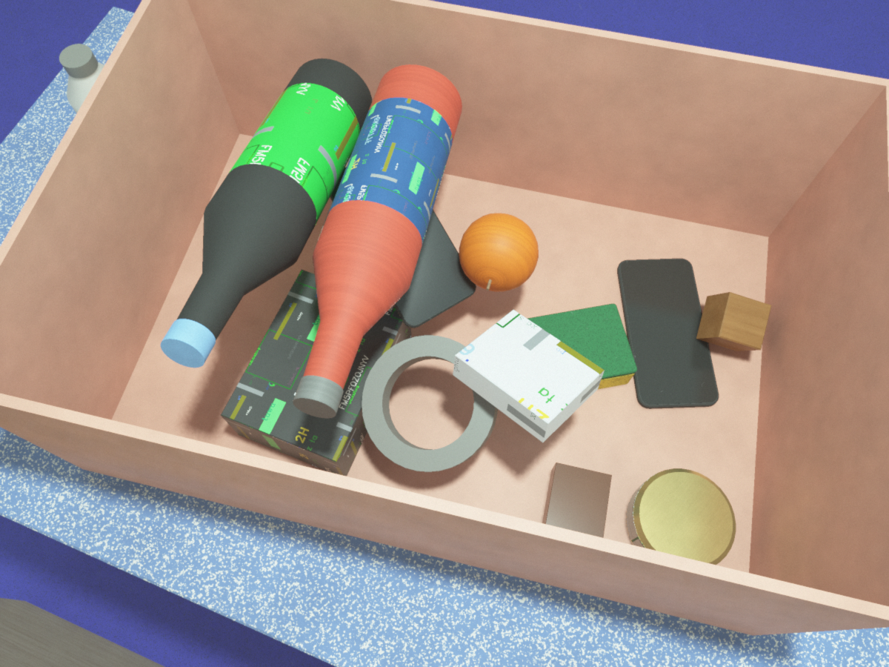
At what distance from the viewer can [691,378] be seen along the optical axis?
2.195 feet

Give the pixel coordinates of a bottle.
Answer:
(271, 199)

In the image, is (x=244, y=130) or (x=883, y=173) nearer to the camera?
(x=883, y=173)

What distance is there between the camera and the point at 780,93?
0.57 meters

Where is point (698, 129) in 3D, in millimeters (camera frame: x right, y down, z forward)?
(226, -181, 630)

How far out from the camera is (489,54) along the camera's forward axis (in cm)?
61.0

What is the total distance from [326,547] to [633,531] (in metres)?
0.26

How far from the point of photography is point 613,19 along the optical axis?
5.582 feet

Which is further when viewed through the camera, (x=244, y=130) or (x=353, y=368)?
(x=244, y=130)

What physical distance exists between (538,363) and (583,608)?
221 mm

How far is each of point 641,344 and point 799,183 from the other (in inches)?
8.18

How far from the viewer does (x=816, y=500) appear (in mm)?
513

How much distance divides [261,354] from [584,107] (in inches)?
14.28

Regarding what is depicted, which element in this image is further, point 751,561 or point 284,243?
point 751,561

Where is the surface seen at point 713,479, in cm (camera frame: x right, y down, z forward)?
(24.2, 13.1, 63.8)

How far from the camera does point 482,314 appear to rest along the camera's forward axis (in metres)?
0.71

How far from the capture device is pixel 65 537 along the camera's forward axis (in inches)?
24.39

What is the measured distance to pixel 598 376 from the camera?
0.54 metres

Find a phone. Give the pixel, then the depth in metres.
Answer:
[666,334], 0.688 metres
